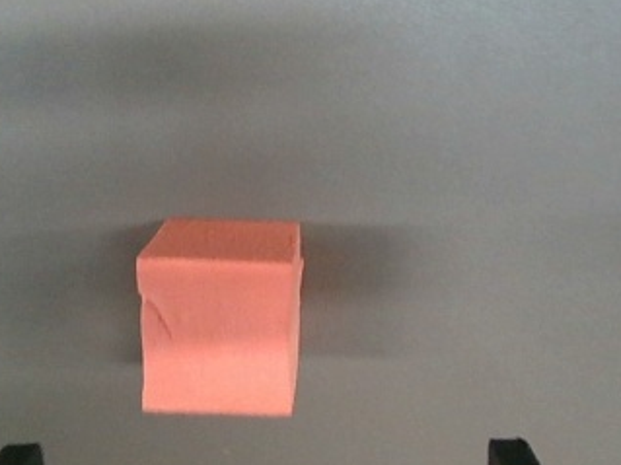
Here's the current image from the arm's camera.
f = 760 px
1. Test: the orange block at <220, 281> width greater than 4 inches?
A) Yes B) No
B
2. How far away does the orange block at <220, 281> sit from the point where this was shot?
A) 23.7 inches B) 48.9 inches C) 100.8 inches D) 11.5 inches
D
